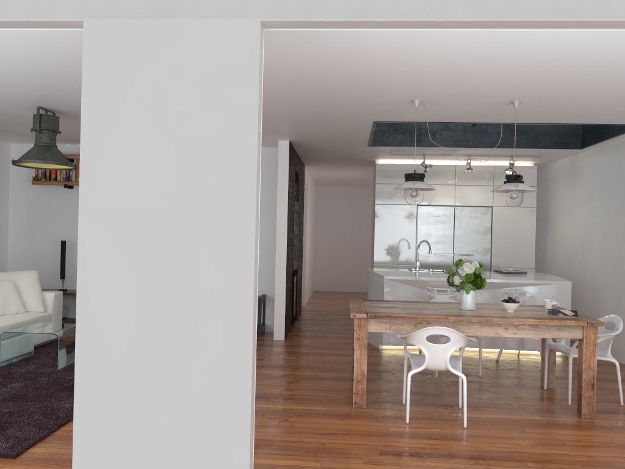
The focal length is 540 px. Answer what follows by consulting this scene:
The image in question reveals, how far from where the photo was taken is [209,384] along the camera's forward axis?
2358 mm

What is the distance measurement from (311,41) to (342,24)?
3.14 feet

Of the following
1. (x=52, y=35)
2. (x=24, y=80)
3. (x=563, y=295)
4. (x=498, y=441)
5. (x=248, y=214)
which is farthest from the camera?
(x=563, y=295)

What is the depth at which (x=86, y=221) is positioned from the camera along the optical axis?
2394mm

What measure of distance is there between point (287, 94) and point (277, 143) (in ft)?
8.05

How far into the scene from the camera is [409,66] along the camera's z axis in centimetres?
373

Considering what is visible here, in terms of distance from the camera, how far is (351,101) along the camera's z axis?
4.72m

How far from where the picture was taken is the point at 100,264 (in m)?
2.39

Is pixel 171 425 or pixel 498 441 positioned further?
pixel 498 441

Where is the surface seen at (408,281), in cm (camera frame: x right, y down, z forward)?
(111, 54, 632)

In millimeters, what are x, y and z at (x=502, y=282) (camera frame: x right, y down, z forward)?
(2191, 552, 6236)

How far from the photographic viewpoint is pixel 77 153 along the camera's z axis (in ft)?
24.7

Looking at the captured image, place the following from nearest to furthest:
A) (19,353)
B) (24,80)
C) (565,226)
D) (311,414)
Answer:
(311,414) < (24,80) < (19,353) < (565,226)

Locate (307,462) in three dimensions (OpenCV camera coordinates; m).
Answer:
(-0.03, 1.33, 3.17)

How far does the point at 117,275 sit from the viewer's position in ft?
7.82

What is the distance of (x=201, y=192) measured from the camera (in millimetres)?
2361

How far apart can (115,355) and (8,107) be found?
4.00m

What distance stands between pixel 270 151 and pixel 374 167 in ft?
6.62

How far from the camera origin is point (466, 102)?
468 cm

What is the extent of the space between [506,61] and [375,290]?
355 centimetres

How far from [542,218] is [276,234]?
4.42 metres

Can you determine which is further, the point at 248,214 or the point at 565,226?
the point at 565,226

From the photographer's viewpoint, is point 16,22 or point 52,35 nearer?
point 16,22
